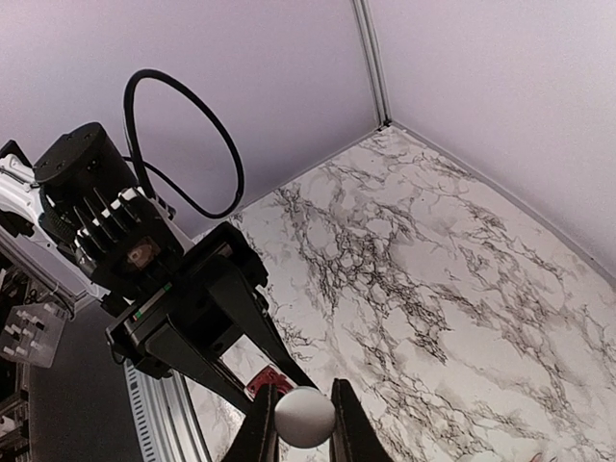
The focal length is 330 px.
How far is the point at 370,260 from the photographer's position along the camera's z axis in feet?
1.931

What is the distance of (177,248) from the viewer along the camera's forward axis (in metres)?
0.140

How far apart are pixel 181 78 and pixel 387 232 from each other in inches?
20.46

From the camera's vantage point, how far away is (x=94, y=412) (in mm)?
524

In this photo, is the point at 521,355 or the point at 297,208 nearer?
the point at 521,355

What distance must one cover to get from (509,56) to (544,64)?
6.9cm

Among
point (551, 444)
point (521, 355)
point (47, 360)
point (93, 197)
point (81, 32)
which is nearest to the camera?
point (93, 197)

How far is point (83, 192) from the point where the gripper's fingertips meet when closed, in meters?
0.169

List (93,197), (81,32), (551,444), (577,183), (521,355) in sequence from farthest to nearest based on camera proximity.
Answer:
1. (81,32)
2. (577,183)
3. (521,355)
4. (551,444)
5. (93,197)

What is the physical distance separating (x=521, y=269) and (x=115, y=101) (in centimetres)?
82.3

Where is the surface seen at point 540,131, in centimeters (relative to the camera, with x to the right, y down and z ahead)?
(41.7, -16.8, 45.4)

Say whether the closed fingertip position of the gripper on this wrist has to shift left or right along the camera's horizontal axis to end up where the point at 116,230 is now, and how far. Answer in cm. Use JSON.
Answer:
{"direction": "left", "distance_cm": 6.4}

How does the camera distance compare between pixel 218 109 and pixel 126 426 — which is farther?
pixel 218 109

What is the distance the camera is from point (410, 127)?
82.2 centimetres

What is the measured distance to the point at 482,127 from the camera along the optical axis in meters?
0.584

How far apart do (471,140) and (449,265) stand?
299 millimetres

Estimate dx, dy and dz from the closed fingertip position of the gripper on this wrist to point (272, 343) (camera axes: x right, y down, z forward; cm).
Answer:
(-1.4, 0.4, 6.3)

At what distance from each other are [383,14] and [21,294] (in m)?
1.456

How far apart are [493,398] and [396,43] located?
741 mm

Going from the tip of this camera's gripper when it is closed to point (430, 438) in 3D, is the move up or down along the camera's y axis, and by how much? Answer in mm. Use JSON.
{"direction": "down", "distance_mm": 231}

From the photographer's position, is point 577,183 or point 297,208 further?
point 297,208

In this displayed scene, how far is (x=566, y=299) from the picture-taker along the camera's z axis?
41.0cm

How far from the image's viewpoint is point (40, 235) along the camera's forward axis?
15.27 inches

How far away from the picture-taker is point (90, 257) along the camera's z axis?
0.316 ft

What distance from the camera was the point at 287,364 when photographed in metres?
0.151

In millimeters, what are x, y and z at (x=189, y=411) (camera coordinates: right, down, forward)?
(-188, 312, 487)

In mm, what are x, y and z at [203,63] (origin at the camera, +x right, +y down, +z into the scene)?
(-200, -344, 614)
